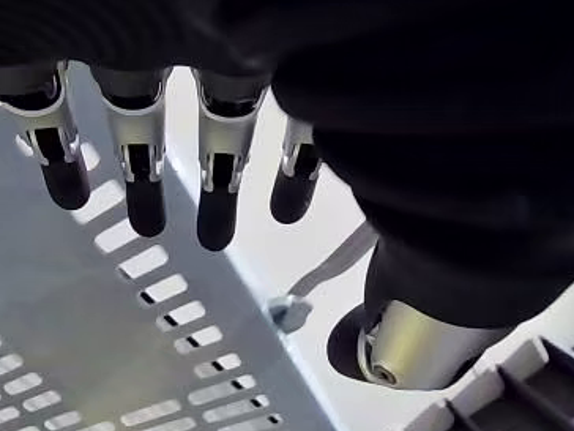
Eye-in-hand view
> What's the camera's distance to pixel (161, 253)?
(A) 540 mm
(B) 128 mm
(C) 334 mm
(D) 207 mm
D
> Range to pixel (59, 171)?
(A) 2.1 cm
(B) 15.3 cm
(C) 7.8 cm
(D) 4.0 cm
B
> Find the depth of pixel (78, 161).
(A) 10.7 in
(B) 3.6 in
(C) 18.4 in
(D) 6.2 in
D
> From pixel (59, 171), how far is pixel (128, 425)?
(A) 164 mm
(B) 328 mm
A
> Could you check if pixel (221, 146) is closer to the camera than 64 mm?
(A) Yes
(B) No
B
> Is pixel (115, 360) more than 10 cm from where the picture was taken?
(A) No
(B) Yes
B
